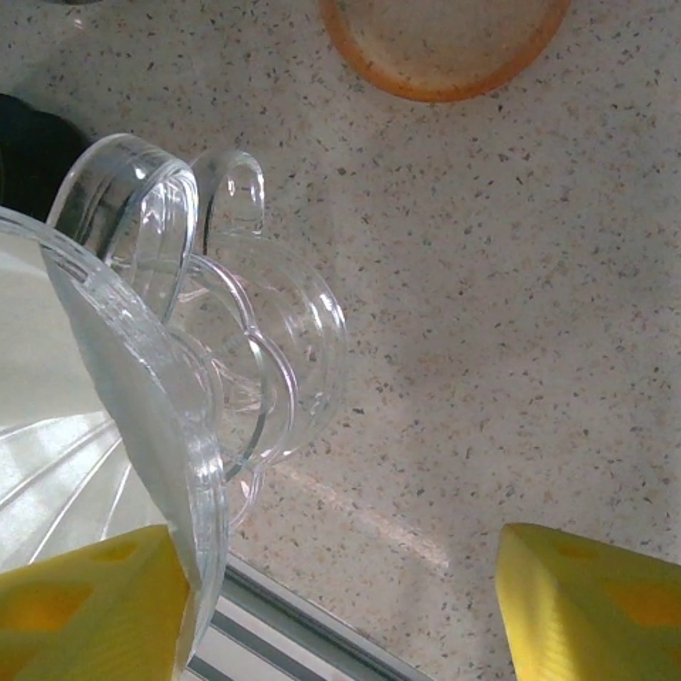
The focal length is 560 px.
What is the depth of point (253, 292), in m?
0.264
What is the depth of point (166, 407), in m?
0.087
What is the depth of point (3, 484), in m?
0.134
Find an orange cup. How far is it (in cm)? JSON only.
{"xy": [444, 43], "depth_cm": 24.0}
